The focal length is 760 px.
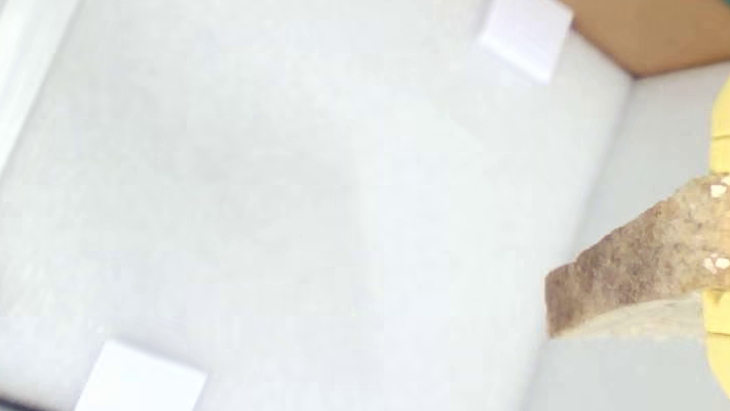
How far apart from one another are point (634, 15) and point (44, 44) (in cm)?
43.3

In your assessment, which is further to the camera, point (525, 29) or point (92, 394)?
point (525, 29)

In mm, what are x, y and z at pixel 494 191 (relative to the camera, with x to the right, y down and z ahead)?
(99, -10, 590)

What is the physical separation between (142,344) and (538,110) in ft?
1.15

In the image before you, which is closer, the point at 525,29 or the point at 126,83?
the point at 126,83

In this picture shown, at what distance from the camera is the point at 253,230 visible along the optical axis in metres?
0.50

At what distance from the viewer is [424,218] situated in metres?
0.56

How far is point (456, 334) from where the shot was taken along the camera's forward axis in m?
0.58

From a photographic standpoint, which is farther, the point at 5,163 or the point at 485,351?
the point at 485,351

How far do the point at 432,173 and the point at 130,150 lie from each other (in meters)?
0.22

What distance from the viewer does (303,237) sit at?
0.52 m

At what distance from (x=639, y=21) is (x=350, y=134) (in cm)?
25.4

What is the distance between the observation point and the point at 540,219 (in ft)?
2.00

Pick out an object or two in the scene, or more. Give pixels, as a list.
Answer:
- bread (699, 258)

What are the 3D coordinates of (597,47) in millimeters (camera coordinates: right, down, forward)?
(190, -129, 652)

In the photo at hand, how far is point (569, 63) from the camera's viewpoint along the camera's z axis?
0.63 metres

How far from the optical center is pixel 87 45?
0.46 m

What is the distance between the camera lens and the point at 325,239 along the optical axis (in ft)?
1.73
